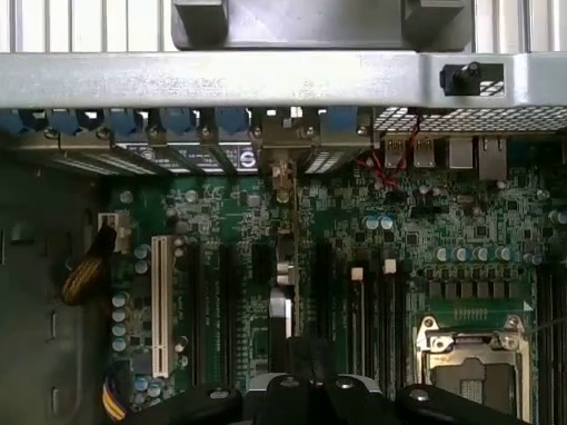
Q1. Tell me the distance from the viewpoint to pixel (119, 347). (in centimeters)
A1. 26.5 cm

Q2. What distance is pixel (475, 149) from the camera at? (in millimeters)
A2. 258 mm

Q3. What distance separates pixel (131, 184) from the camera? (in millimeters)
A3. 274 mm

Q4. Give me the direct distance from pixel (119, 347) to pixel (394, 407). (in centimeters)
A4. 20.7 cm

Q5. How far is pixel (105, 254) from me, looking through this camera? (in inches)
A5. 8.5 in

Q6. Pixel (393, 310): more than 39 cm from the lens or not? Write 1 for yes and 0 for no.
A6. 0

